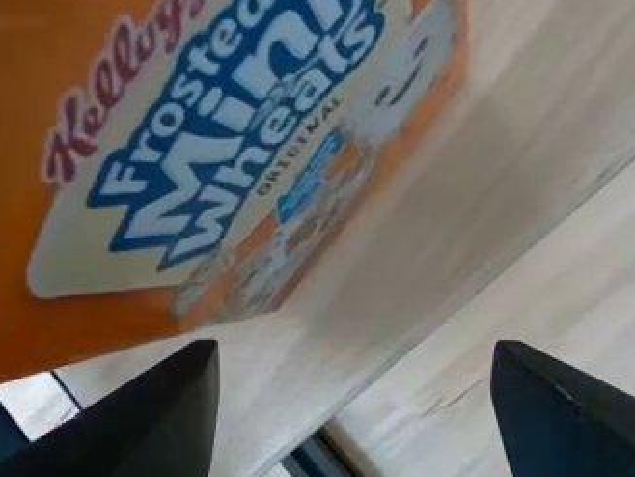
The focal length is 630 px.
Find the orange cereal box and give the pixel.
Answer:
[72, 140]

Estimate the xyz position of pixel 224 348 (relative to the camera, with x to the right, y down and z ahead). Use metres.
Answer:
(-0.023, 0.028, 0.155)

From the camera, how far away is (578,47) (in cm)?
13.7

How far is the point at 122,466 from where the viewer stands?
63mm

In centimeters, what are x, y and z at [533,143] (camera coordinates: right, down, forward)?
(4.7, -2.1, 13.9)

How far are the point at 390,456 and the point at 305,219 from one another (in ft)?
0.684

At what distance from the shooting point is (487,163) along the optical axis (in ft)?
0.463

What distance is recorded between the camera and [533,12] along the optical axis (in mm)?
139

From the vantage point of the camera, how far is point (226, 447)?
0.512 feet

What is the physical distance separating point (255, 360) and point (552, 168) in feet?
0.270

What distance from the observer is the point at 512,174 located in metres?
0.140

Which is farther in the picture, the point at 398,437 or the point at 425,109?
the point at 398,437

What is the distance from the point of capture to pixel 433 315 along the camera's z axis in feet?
0.476

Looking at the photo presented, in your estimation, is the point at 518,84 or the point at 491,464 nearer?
the point at 518,84

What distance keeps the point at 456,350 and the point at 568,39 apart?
6.97 inches

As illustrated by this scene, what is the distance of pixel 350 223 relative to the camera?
14.8cm

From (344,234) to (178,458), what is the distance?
7.8 centimetres

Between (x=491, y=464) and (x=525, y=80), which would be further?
(x=491, y=464)
